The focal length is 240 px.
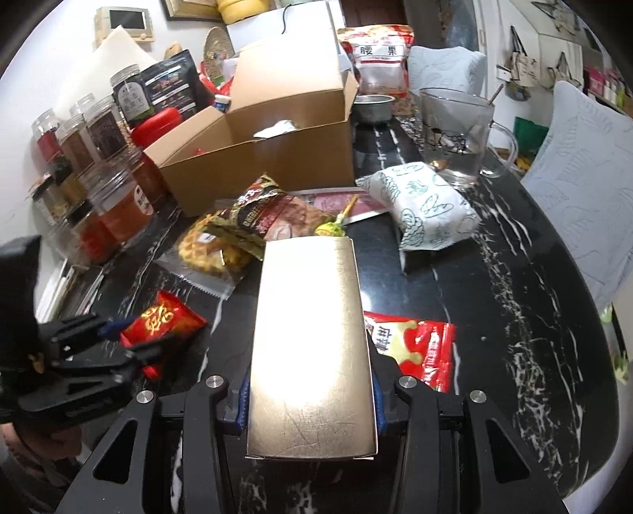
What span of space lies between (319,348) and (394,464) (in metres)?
0.094

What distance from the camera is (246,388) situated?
0.078 m

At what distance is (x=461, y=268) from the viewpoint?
17.4cm

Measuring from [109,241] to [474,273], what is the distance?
0.484 m

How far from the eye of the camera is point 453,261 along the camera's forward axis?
0.180 meters

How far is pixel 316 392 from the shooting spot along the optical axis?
0.077 m

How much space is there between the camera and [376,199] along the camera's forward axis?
0.229 metres

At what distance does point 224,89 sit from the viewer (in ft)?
1.658

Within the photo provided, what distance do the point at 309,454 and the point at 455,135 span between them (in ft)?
0.899

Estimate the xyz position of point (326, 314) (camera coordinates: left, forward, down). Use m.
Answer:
(-0.006, 0.095, 0.018)

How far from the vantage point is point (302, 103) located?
14.59 inches

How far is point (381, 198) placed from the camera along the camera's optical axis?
21.9 cm

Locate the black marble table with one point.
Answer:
(495, 277)

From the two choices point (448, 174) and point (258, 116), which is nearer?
point (448, 174)

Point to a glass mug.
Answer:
[455,131]

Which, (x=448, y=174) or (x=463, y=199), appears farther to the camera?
(x=448, y=174)

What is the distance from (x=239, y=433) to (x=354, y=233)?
19.1 centimetres

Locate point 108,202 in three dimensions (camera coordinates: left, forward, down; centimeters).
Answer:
(28.8, 24.6, -9.5)

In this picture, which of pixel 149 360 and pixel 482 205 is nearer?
pixel 149 360
